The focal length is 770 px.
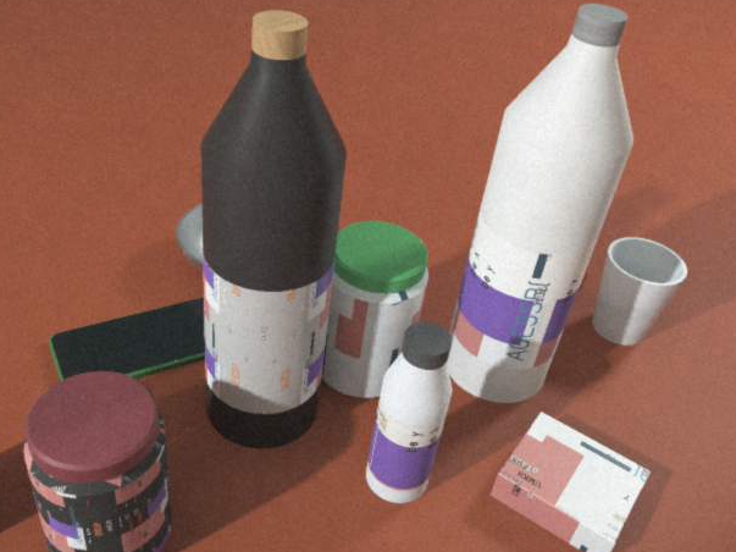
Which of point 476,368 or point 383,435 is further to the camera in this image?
point 476,368

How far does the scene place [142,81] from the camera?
3.334ft

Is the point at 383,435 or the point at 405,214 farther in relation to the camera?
the point at 405,214

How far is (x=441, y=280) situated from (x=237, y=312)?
0.309 m

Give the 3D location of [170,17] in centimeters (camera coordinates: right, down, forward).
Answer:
(-30.8, -40.2, 119.1)

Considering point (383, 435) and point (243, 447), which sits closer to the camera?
point (383, 435)

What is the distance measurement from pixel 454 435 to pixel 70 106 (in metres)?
0.641

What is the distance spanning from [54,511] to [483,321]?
331mm

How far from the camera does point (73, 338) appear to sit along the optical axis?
0.630 m

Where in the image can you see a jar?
(99, 474)

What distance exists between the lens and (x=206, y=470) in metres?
0.557

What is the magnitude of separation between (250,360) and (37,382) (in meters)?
0.200

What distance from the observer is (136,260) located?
2.394ft

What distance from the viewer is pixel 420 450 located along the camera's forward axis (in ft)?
1.707

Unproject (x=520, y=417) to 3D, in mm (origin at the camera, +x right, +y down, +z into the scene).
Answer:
(124, 115, 635)

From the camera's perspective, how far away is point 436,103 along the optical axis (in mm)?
1063

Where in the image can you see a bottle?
(542, 213)

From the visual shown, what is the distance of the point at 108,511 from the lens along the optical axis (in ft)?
1.427

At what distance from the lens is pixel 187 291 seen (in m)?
0.705
